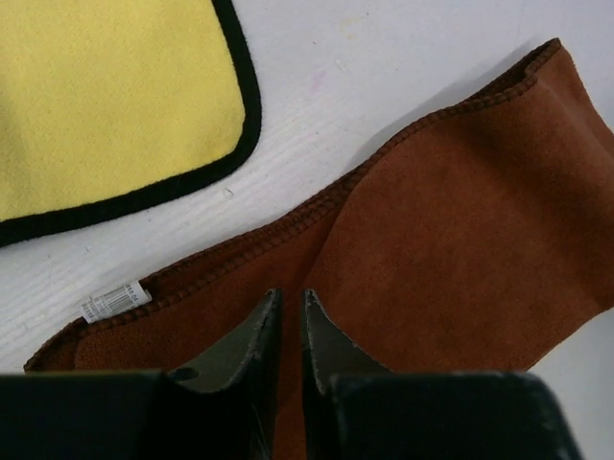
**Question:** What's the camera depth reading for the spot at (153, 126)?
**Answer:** 17.2 cm.

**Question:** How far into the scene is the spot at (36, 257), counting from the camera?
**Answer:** 16.3 cm.

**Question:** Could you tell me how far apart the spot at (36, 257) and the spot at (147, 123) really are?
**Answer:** 7.7 cm.

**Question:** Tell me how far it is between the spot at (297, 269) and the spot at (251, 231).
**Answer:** 2.9 cm.

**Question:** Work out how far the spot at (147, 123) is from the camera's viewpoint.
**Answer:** 17.2 cm.

